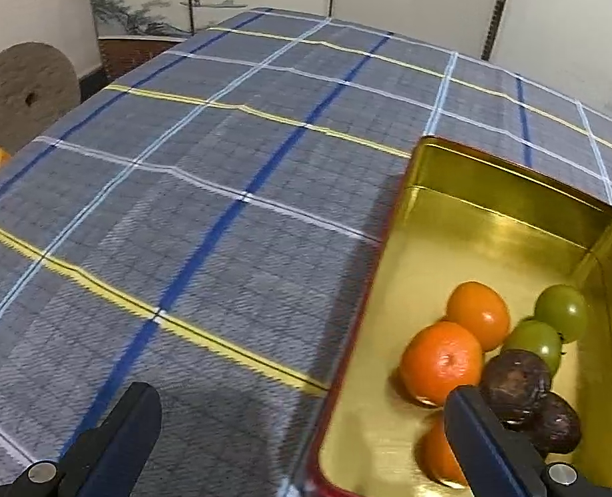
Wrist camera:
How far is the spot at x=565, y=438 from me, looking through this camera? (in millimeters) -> around 152 mm
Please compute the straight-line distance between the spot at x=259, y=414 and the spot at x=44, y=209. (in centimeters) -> around 22.7 cm
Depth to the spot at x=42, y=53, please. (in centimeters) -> around 114.1 cm
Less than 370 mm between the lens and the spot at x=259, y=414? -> yes
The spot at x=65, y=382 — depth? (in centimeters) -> around 18.2 cm
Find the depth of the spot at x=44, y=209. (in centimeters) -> around 26.8 cm
